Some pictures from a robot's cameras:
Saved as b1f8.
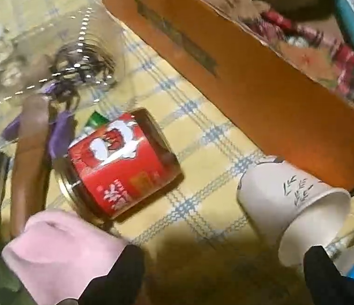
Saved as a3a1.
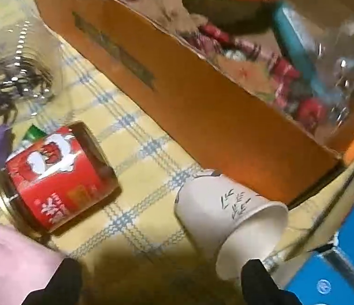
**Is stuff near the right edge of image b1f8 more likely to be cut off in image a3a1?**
no

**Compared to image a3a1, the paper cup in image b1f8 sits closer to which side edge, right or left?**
right

